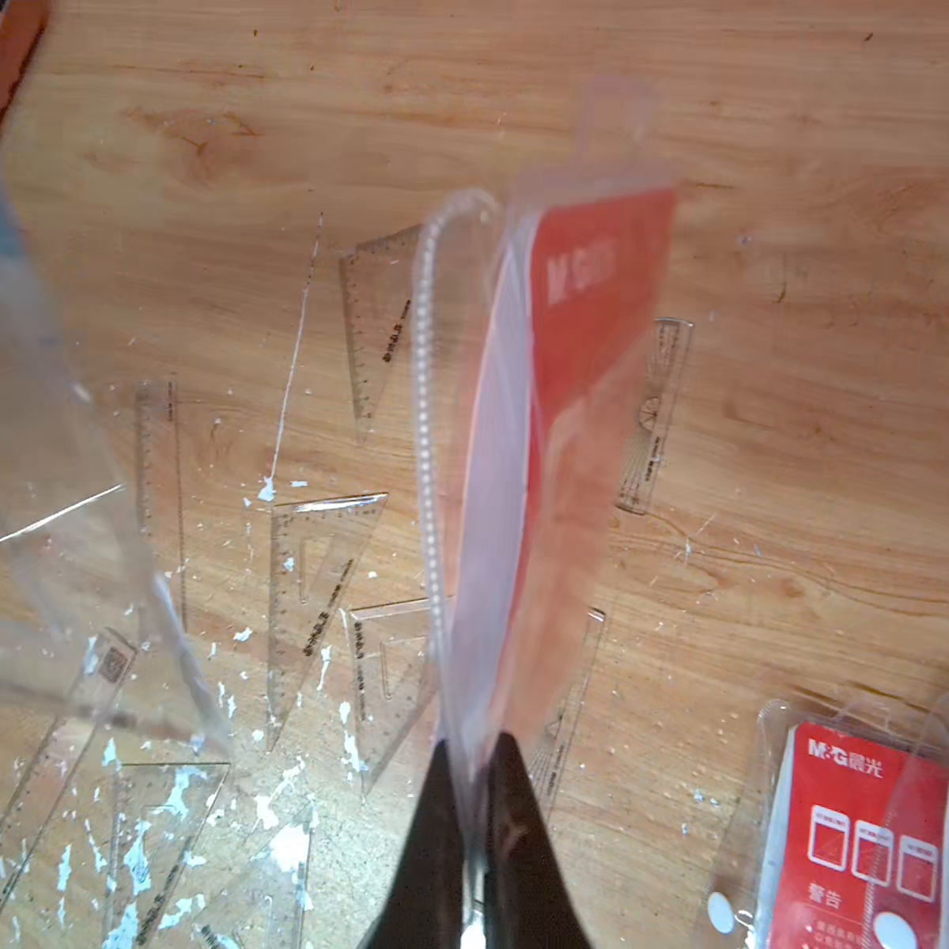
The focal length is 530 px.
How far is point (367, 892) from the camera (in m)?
0.260
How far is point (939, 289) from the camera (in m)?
0.258
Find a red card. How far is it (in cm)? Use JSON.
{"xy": [860, 845], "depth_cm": 21.0}
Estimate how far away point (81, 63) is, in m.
0.437
